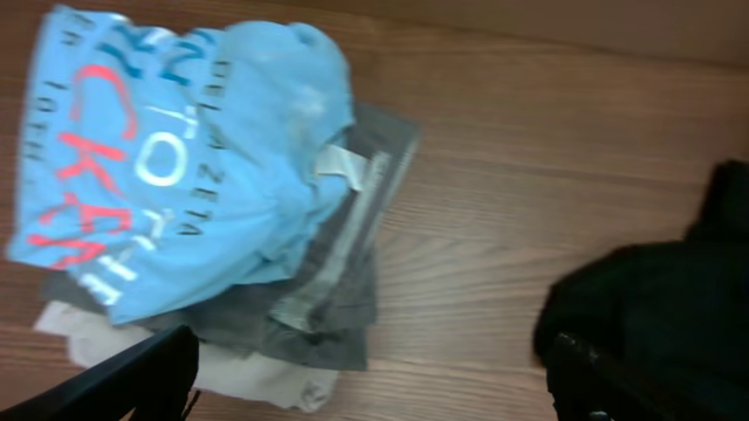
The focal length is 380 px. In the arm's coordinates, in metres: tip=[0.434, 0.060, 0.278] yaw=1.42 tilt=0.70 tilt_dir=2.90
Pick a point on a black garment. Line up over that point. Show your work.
Black garment: pixel (653, 303)
Going straight down, the gripper lands at: (352, 318)
Gap right in the picture ~ 0.309 m
Gap up in the picture ~ 0.015 m
Picture right, in the arm's axes = (cos(yaw), sin(yaw)) = (cos(1.42), sin(1.42)) = (0.150, 0.989)
Picture up, in the arm's axes = (-sin(yaw), cos(yaw)) = (-0.989, 0.150)
Move = gap right * picture right + gap up * picture up = 0.309 * (0.150, 0.989) + 0.015 * (-0.989, 0.150) = (0.032, 0.308) m
Target = tip + move = (0.434, 0.060) + (0.032, 0.308) = (0.466, 0.368) m
Distance to move = sqrt(0.032**2 + 0.308**2) = 0.310 m
Already lined up (within 0.02 m)? 0.310 >= 0.02, so no
